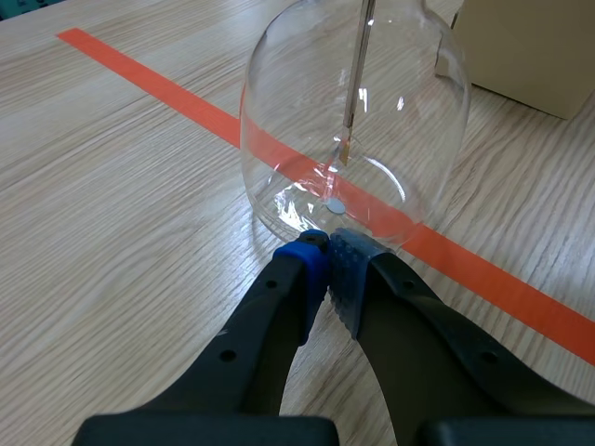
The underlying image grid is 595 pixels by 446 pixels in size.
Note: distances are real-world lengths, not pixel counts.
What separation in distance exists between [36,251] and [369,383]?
165mm

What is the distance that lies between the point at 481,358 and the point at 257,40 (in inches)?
12.06

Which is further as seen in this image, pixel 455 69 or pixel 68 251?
pixel 68 251

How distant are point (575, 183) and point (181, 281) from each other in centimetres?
21.9

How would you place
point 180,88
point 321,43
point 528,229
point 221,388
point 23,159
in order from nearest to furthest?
point 221,388
point 321,43
point 528,229
point 23,159
point 180,88

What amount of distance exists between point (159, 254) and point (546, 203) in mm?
203

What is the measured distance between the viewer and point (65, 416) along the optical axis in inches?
5.17

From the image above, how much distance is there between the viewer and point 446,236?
0.182 metres

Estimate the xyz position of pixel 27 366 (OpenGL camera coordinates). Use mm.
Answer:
(-107, -53, -142)

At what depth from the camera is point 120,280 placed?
0.165m

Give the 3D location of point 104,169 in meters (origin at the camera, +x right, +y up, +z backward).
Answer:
(-0.112, 0.035, -0.208)

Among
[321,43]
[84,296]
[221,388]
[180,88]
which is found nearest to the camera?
[221,388]

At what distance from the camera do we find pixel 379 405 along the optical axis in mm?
135

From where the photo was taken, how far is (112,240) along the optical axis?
17.8 cm

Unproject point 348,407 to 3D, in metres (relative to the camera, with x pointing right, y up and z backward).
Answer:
(0.018, -0.065, -0.134)

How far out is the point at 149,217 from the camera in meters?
0.187

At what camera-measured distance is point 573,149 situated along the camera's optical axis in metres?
0.224

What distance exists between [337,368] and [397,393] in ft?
0.174

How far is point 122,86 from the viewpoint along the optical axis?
259 mm

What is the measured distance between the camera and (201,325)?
0.153m

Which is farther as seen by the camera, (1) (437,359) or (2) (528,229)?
(2) (528,229)

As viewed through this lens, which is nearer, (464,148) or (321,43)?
(321,43)
